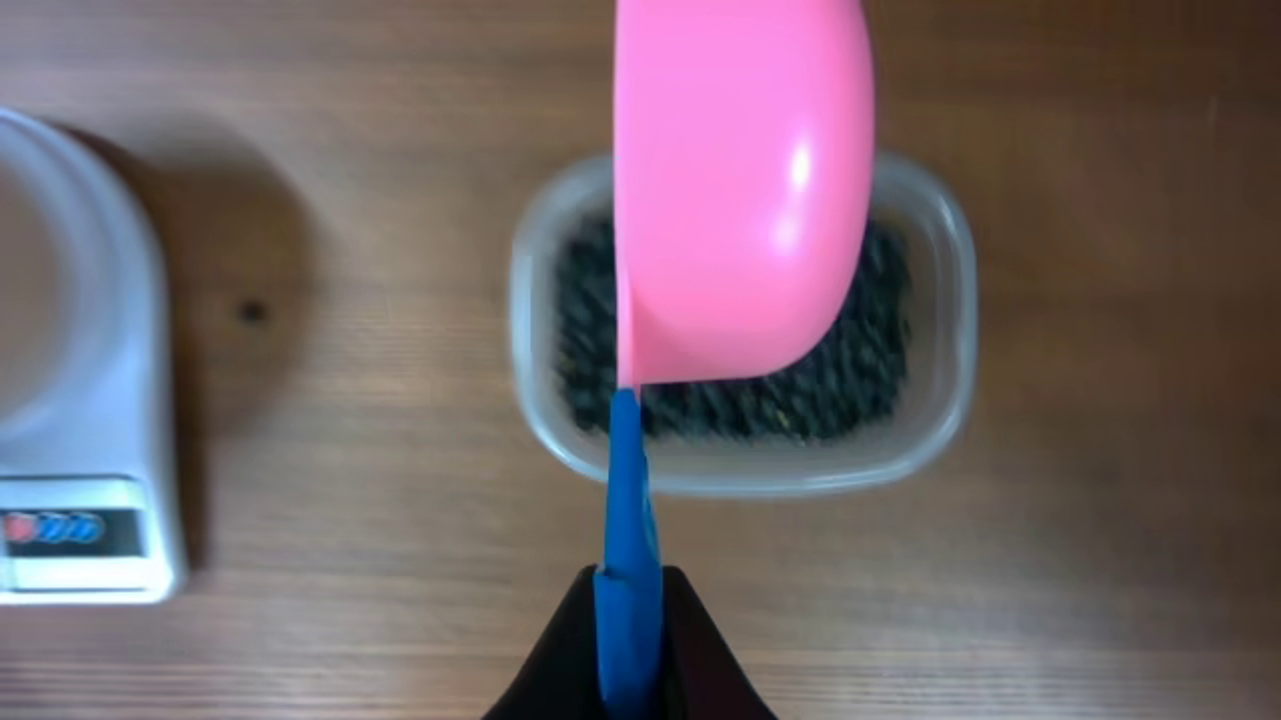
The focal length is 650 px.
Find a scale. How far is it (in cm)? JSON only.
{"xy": [91, 543], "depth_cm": 28.7}
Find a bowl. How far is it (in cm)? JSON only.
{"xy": [713, 469], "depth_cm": 23.5}
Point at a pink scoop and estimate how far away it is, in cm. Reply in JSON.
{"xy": [745, 143], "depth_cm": 9.4}
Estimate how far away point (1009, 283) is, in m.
0.295
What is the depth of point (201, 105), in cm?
29.2
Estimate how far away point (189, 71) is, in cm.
29.1
